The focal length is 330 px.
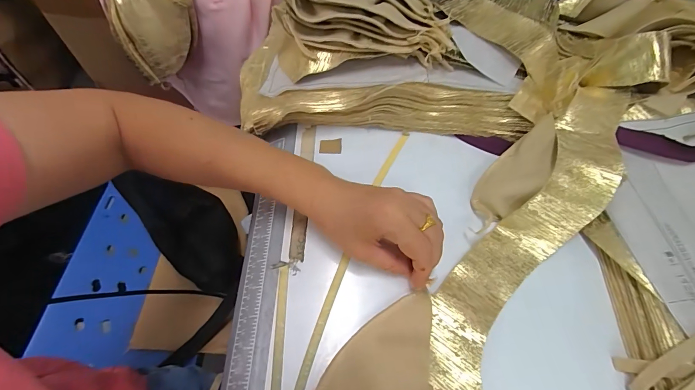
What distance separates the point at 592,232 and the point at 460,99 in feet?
0.62

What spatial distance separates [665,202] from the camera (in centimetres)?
31.1

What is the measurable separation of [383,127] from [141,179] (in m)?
0.42

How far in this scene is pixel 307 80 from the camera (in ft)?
1.22

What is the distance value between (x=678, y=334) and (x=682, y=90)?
0.27m

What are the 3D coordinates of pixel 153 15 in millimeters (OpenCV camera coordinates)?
(-313, -289, 534)

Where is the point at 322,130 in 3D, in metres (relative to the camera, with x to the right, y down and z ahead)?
(-0.029, -0.076, 0.390)

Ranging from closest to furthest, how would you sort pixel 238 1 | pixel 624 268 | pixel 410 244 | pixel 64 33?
pixel 410 244 → pixel 624 268 → pixel 238 1 → pixel 64 33

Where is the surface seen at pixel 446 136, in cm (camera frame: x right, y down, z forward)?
(11.6, -6.8, 39.0)

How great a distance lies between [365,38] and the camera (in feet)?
1.20

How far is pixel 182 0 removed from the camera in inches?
20.82

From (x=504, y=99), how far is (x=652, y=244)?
0.19 metres

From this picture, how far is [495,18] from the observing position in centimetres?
38.6

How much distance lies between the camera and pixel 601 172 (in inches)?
12.30

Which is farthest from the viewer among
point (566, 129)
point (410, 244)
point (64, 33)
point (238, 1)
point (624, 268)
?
point (64, 33)

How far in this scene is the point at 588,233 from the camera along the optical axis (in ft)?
1.07

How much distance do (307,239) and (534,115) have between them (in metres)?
0.28

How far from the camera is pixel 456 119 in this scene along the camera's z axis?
0.38 meters

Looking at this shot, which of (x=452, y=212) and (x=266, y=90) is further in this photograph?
(x=266, y=90)

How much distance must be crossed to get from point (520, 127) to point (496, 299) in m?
0.19

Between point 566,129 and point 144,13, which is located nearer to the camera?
point 566,129

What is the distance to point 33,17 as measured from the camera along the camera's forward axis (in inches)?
43.13

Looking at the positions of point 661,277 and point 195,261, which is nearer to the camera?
point 661,277
